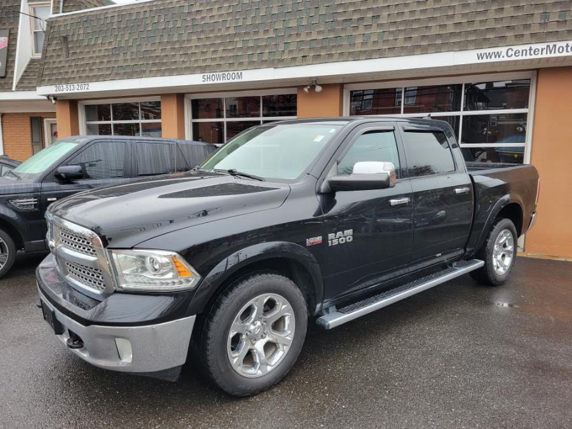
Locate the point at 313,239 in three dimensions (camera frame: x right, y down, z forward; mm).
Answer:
(200, 183, 3258)

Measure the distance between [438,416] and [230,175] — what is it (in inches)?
94.5

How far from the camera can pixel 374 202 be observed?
3713 mm

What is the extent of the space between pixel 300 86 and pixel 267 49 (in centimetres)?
98

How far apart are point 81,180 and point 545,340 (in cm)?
583

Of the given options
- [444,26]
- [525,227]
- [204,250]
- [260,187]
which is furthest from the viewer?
[444,26]

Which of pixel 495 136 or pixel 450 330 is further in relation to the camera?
pixel 495 136

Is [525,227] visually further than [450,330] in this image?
Yes

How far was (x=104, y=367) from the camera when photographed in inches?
103

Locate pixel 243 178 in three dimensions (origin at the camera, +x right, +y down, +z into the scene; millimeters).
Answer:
(-359, -303, 3691)

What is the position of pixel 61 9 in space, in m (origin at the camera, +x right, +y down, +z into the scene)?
(-6.26, -5.70, 12.28)

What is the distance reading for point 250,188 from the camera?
3.29 meters

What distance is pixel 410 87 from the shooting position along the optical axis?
28.2ft

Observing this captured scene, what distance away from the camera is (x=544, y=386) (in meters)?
3.28

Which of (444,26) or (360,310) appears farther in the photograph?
(444,26)

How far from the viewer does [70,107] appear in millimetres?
12141

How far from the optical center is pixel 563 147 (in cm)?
729

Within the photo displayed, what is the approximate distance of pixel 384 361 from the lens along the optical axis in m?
3.62

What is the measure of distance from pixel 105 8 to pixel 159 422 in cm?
1108

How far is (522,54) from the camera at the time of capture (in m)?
6.84

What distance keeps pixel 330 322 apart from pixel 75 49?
11028mm

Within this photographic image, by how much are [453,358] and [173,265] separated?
251cm

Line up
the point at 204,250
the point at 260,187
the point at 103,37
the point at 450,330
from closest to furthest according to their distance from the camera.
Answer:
the point at 204,250 → the point at 260,187 → the point at 450,330 → the point at 103,37
